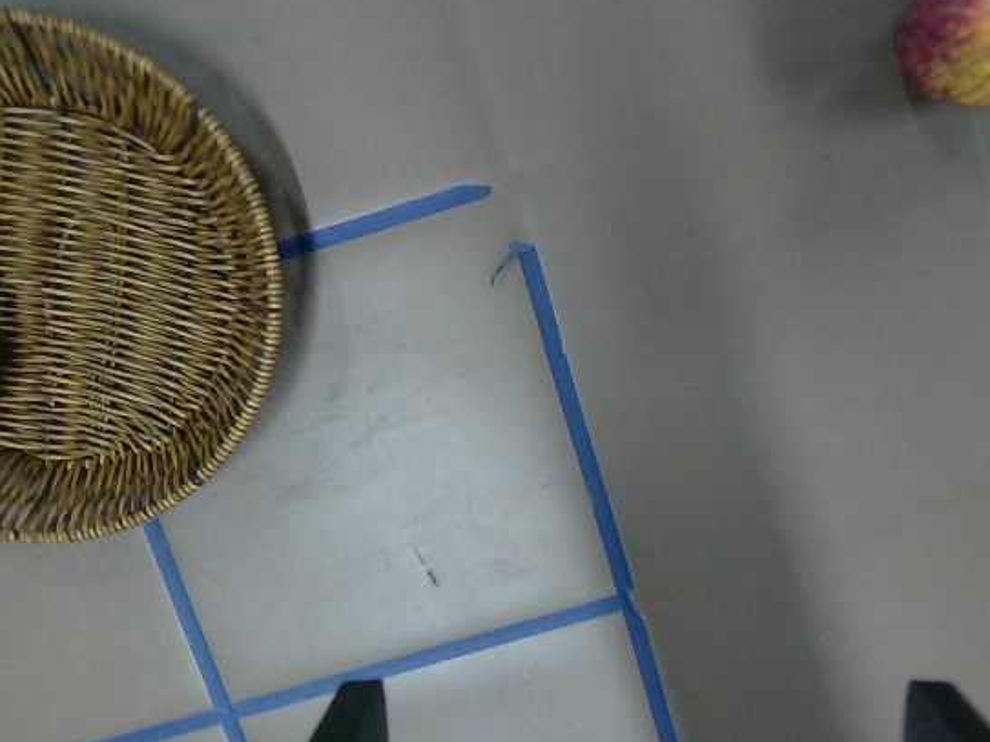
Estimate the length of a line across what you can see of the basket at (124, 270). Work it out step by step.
True size ~ 21.8 cm
Edges: (125, 48), (125, 527)
Size in the image = 527 - 48 = 479 px
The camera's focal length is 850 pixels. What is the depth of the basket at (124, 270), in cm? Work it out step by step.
Depth = focal length * true size / size in the image = 850 * 21.8 / 479 = 38.7 cm
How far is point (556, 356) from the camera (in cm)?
43.9
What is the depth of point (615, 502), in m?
0.452
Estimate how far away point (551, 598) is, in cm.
46.1
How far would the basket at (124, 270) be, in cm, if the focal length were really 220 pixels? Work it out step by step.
Depth = focal length * true size / size in the image = 220 * 21.8 / 479 = 10.0 cm
